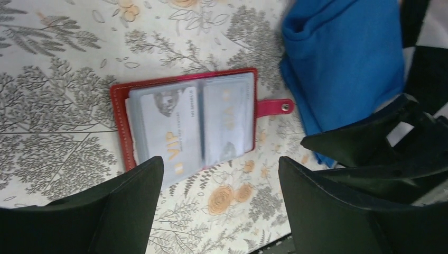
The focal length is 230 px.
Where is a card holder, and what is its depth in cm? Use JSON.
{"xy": [185, 116], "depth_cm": 20.8}
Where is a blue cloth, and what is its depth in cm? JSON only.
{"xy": [343, 63], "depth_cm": 32.1}
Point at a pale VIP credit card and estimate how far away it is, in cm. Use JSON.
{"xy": [168, 106], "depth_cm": 19.4}
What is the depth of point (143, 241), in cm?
10.8
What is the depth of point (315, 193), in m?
0.087
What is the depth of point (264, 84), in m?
0.282
